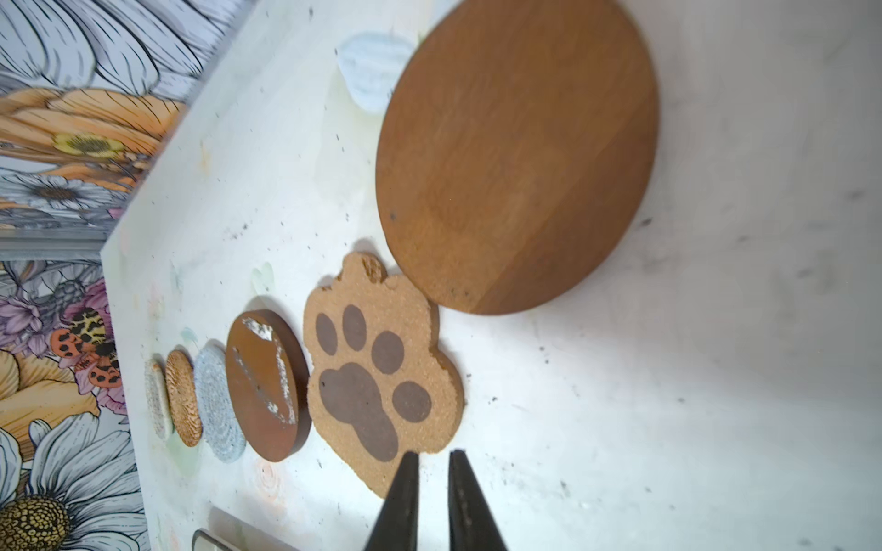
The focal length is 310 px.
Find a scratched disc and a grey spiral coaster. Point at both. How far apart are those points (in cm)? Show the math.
Scratched disc: at (268, 373), depth: about 22.5 cm
Grey spiral coaster: at (222, 433), depth: about 30.2 cm
Offset in the image plane: about 11.3 cm
Depth offset = 30.2 - 22.5 = 7.7 cm
Distance = sqrt(offset in the image plane^2 + depth offset^2) = sqrt(11.3^2 + 7.7^2) = 13.7 cm
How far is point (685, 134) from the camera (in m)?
0.090
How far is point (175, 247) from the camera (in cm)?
34.6
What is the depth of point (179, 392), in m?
0.368
